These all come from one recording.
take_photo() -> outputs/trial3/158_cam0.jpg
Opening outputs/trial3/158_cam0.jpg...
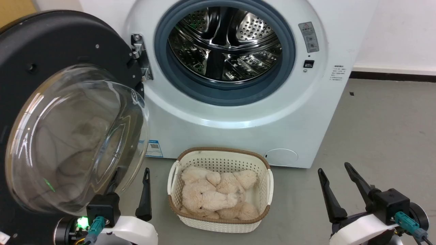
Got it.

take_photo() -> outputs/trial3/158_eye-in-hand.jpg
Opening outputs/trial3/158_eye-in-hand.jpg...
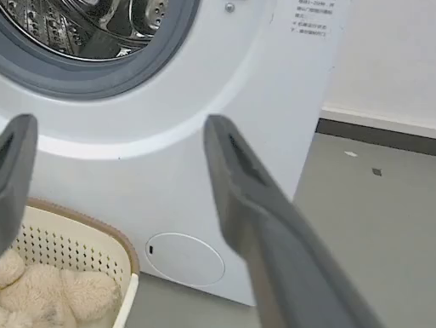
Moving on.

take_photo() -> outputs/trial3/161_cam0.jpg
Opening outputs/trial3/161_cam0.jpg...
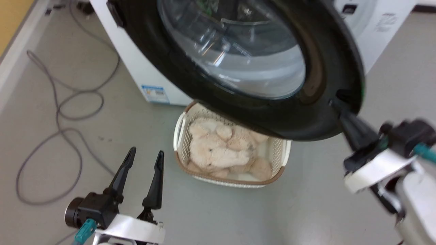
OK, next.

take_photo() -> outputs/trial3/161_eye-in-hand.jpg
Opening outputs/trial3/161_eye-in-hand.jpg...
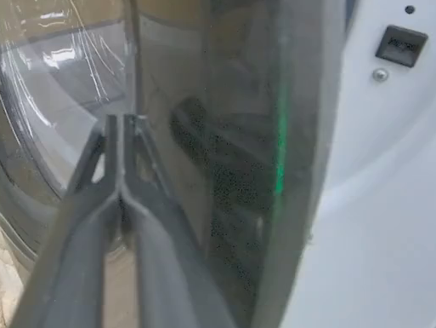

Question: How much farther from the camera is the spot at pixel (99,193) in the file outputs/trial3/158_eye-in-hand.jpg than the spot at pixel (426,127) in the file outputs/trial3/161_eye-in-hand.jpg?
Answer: 30.2 cm.

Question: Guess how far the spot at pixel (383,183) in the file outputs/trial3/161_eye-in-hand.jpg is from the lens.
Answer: 29.7 cm.

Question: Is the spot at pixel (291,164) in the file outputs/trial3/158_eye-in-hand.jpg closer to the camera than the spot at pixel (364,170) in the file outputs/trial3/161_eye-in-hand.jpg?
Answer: No.

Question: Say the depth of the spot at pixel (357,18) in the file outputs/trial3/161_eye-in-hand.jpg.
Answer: 26.1 cm.

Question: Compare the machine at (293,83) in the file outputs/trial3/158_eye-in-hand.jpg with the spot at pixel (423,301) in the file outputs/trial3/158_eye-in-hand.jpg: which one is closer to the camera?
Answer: The machine at (293,83) in the file outputs/trial3/158_eye-in-hand.jpg.

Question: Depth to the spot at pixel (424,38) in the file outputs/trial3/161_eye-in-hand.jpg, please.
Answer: 24.9 cm.

